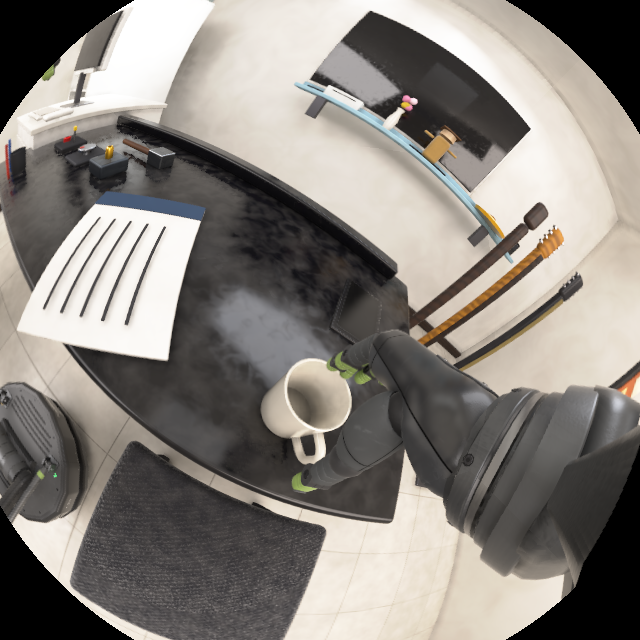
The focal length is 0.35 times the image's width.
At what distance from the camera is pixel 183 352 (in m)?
0.264

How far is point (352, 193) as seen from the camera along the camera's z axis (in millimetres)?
1765

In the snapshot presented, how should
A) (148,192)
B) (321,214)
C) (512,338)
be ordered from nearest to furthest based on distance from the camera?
(148,192) → (321,214) → (512,338)

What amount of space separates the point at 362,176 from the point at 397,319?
63.63 inches

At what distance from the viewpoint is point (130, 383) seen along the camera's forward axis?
0.653ft

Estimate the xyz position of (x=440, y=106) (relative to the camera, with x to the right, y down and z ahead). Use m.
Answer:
(0.909, -1.611, 0.943)

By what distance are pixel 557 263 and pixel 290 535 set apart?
303.7cm

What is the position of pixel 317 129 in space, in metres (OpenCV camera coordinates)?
(-0.022, -1.645, 1.433)

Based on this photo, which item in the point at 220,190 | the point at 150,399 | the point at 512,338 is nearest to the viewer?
the point at 150,399

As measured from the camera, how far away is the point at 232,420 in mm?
253

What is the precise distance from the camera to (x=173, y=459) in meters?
0.665

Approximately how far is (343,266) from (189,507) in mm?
719

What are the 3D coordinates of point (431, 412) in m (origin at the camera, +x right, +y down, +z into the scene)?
(0.040, 0.033, 0.068)

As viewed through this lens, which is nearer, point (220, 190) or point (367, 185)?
point (220, 190)

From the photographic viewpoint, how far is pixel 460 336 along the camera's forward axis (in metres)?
2.390

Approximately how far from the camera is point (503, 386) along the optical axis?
169.0cm

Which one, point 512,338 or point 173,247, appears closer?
point 173,247

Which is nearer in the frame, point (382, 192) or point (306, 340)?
point (306, 340)

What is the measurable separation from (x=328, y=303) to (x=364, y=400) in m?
0.219

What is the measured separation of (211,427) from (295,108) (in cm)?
226.9

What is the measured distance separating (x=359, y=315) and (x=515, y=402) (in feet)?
1.509

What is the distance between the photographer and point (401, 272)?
213.2cm

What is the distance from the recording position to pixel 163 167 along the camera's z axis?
0.442 m
